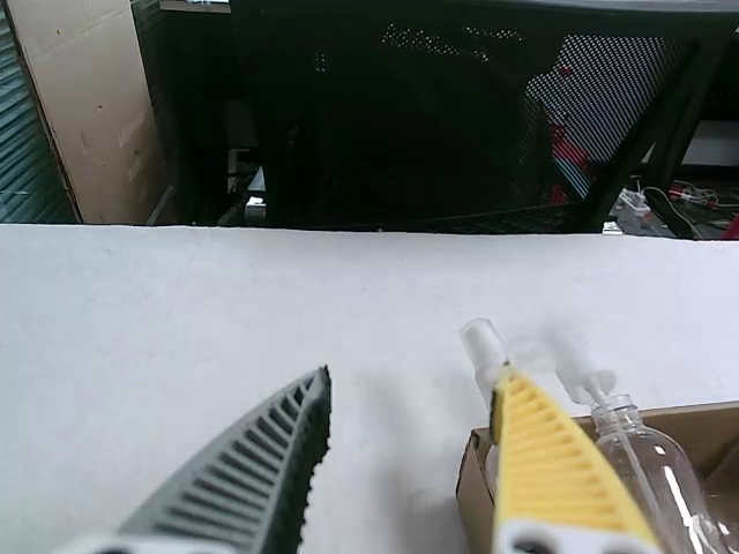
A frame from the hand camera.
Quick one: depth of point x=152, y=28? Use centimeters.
~131.8 centimeters.
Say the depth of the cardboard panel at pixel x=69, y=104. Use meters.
~0.929 meters.
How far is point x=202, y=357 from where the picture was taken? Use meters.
~0.326 meters.
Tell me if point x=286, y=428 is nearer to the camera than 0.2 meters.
Yep.
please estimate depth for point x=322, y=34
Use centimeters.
~46.1 centimeters.
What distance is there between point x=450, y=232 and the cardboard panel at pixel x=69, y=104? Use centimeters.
~73.9 centimeters.
